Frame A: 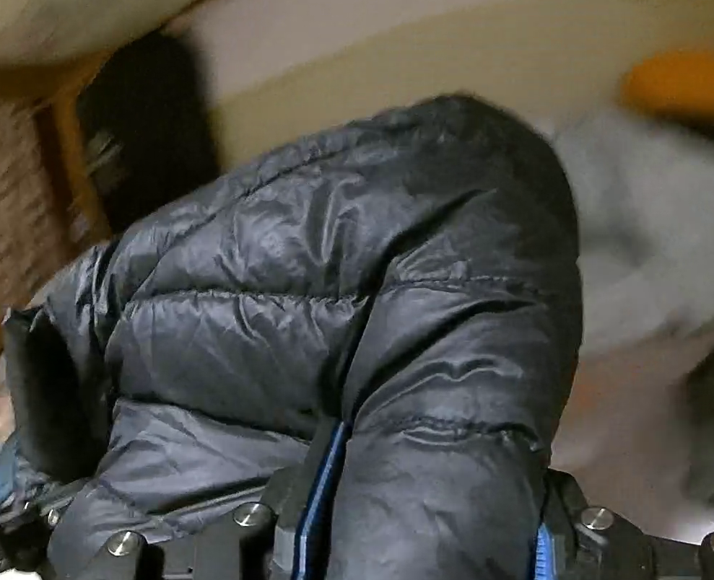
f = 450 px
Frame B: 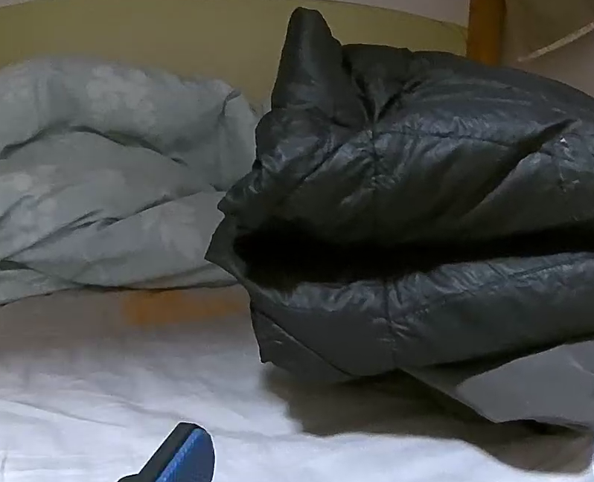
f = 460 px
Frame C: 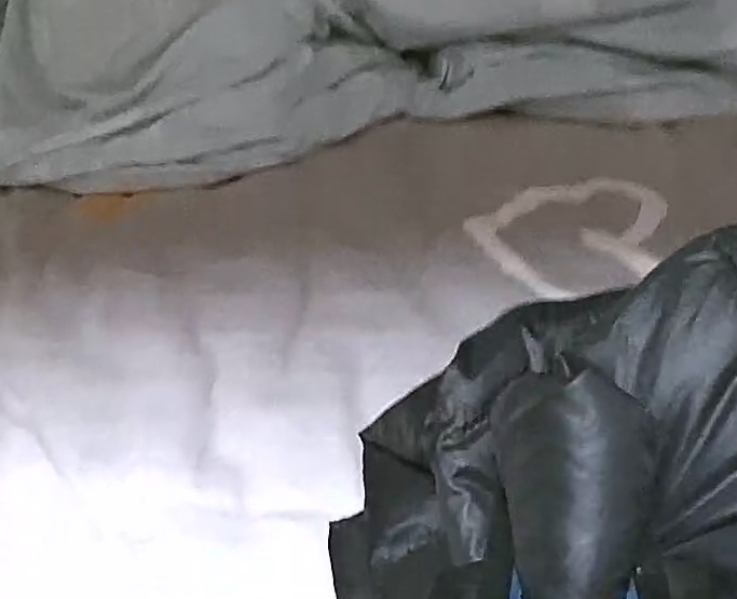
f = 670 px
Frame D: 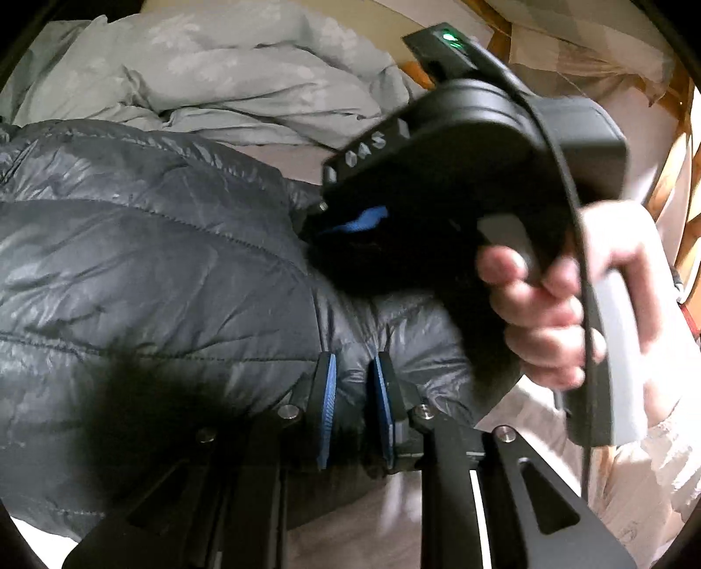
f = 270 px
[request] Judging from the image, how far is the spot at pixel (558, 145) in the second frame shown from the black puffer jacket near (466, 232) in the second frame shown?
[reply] 5.9 cm.
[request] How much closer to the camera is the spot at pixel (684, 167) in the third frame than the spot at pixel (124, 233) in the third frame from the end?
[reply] 11.7 cm.
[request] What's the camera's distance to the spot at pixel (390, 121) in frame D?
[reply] 7.3 cm.
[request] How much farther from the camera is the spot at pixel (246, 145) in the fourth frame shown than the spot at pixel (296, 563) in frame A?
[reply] 29.8 cm.
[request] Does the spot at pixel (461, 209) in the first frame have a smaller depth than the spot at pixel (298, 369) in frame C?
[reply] Yes.
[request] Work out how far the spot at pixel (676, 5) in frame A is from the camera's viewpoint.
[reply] 69.9 cm.
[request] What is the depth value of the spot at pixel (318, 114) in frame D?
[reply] 37.1 cm.
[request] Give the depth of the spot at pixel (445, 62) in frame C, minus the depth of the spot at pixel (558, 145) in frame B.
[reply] 27.5 cm.
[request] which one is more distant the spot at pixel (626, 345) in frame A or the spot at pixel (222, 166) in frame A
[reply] The spot at pixel (222, 166) in frame A.
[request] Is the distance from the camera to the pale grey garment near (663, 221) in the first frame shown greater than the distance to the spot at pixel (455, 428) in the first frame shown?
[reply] Yes.
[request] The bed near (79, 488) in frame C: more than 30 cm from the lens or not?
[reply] No.
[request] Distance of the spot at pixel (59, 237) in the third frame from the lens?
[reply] 37.9 cm.
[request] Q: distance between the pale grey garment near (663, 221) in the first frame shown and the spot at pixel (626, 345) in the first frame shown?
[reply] 18.5 cm.
